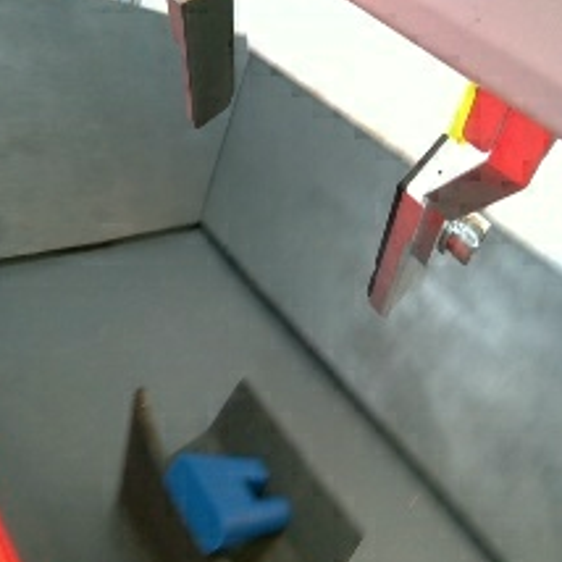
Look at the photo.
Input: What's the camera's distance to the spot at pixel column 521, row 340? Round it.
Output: about 39 cm
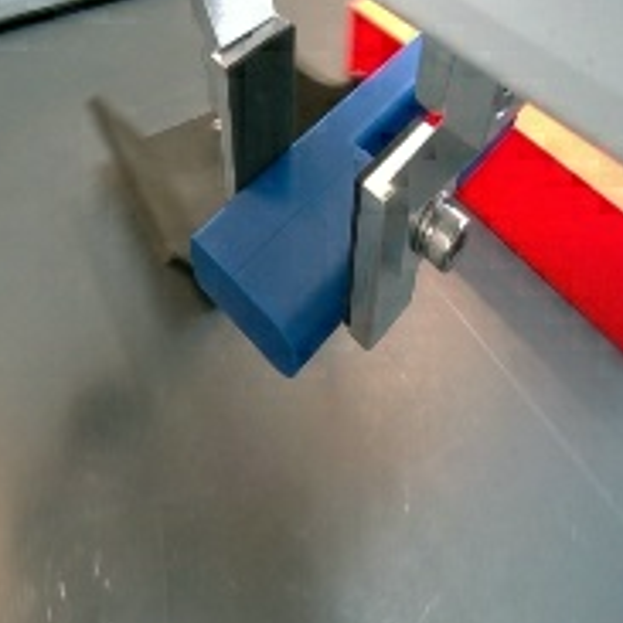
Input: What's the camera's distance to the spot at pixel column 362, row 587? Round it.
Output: about 20 cm
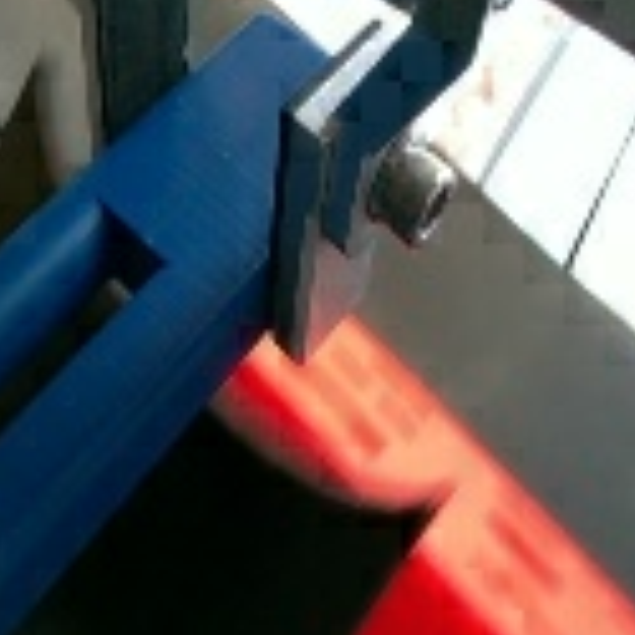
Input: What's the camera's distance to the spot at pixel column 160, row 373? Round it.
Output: about 12 cm
